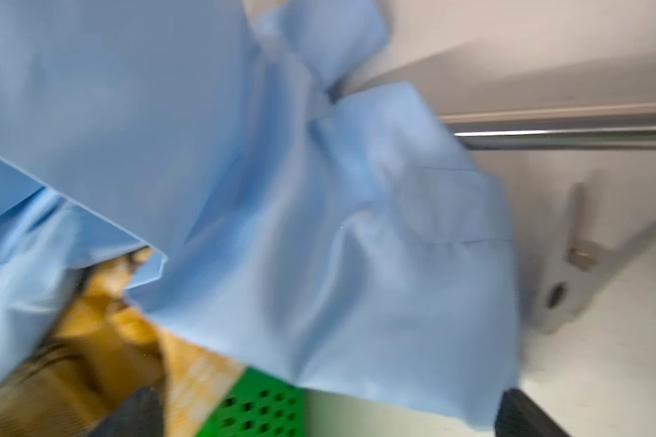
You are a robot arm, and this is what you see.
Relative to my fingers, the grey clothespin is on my right.
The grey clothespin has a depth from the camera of 15.0 centimeters.
